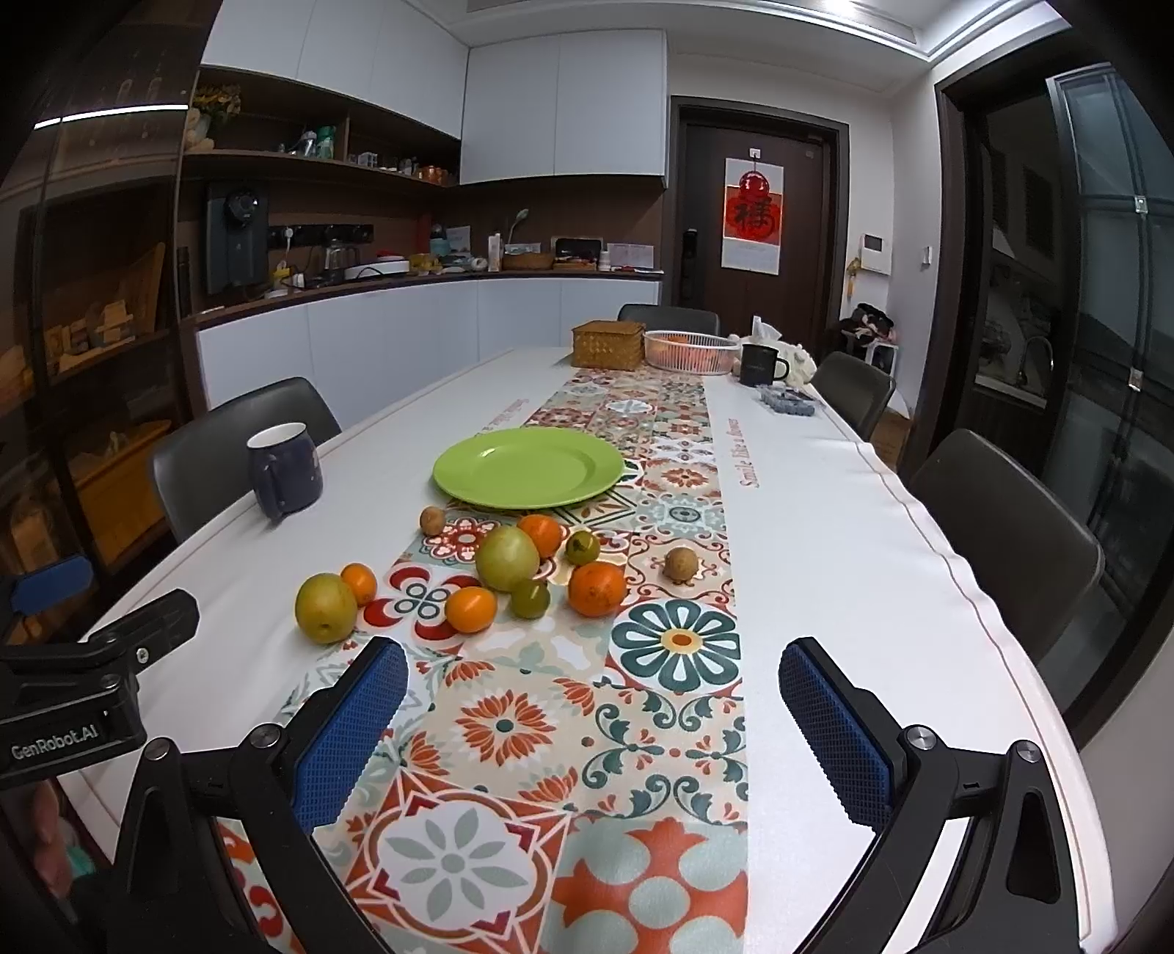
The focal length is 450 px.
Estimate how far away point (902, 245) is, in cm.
162.3
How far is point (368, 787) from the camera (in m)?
0.19
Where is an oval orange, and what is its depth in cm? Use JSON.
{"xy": [596, 588], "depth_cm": 31.0}
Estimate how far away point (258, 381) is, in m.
0.91
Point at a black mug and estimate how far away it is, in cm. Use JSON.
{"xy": [283, 459], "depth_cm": 40.8}
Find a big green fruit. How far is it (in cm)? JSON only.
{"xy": [507, 555], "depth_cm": 32.6}
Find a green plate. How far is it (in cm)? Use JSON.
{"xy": [519, 468], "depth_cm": 54.0}
